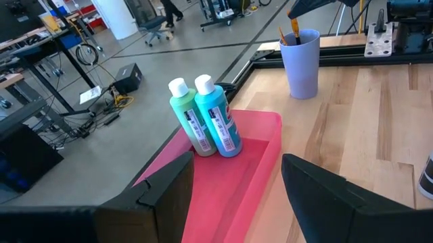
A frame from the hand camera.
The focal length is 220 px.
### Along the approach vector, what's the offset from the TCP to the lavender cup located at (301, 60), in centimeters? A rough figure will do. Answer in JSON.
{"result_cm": 35}

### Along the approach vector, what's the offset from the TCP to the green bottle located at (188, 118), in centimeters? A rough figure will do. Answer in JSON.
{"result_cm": 26}

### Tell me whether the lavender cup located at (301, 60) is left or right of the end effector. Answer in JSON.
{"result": "right"}

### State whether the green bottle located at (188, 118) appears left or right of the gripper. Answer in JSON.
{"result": "left"}

